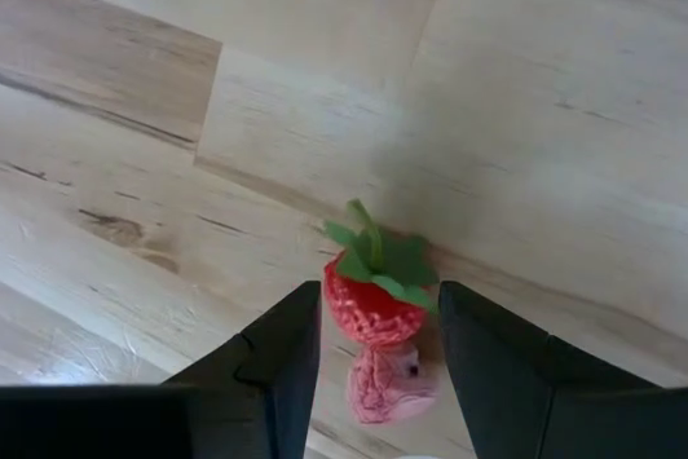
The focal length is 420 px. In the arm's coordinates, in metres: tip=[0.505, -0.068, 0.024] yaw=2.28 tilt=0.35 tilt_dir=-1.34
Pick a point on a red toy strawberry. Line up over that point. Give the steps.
Red toy strawberry: at (379, 273)
Going straight down, the gripper lands at: (394, 294)
Error right in the picture ≈ -0.006 m
Error up in the picture ≈ 0.004 m
Picture right, in the arm's axes = (cos(yaw), sin(yaw)) = (cos(2.28), sin(2.28)) = (-0.651, 0.759)
Picture up, in the arm's axes = (-sin(yaw), cos(yaw)) = (-0.759, -0.651)
Move = error right × picture right + error up × picture up = -0.006 × (-0.651, 0.759) + 0.004 × (-0.759, -0.651) = (0.001, -0.007) m
Target = tip + move = (0.505, -0.068) + (0.001, -0.007) = (0.506, -0.075) m
Length of the move = √(0.001² + (-0.007)²) = 0.007 m
Lined up before the move (within 0.02 m)? 0.007 < 0.02, so yes
